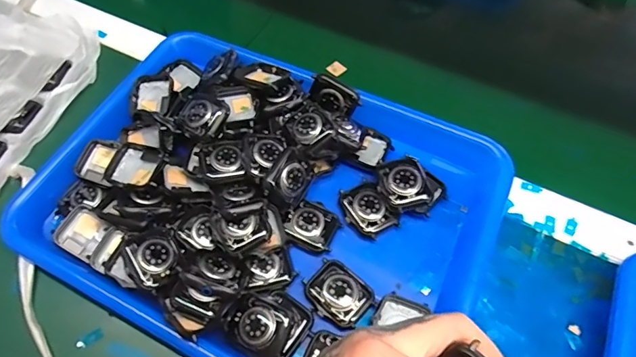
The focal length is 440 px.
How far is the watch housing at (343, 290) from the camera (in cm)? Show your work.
Edge pixels: (314, 274), (362, 315)
Actual size ~ 4.5 cm
Apparent size = sqrt((362 - 314)**2 + (315 - 274)**2) = 63 px
Distance = focal length * actual size / apparent size = 440 * 4.5 / 63 = 31.4 cm
